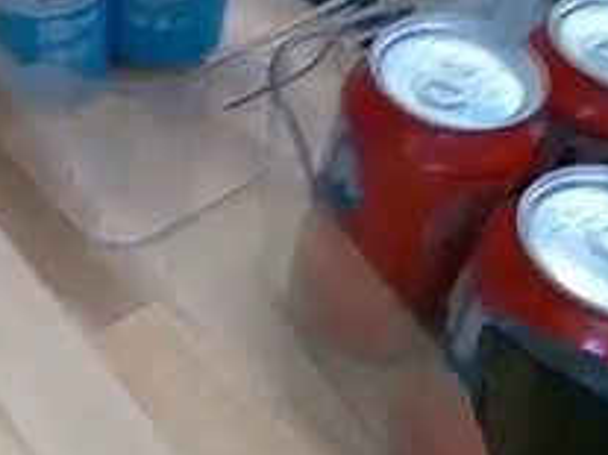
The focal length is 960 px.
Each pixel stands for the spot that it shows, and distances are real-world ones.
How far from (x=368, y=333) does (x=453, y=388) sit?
2.10 inches

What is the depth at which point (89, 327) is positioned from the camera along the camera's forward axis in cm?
38.8

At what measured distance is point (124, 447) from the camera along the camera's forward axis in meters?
0.36

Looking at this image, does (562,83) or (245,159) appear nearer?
(562,83)

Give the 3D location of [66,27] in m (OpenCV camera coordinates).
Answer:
(-0.107, -0.091, 0.423)

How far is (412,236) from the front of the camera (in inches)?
13.10

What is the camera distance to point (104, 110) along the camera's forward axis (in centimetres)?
46.9

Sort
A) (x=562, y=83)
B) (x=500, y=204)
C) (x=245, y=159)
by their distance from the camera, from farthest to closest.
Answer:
(x=245, y=159) → (x=562, y=83) → (x=500, y=204)

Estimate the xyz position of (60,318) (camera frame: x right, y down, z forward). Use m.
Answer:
(-0.100, 0.038, 0.388)

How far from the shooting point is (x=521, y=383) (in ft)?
0.34

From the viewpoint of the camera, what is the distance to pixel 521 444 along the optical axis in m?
0.10

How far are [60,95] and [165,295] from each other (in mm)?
119

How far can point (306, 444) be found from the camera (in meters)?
0.37

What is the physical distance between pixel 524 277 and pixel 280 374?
0.13m

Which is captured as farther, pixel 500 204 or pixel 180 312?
pixel 180 312

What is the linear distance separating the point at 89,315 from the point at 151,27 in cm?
15.2

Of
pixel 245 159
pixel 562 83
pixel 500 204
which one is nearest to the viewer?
pixel 500 204

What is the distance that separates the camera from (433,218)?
327 mm

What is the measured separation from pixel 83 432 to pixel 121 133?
0.532 feet

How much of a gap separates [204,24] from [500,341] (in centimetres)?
38.9

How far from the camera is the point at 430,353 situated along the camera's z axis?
0.32 meters

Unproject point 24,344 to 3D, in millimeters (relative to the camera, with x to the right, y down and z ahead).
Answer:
(-112, 48, 377)
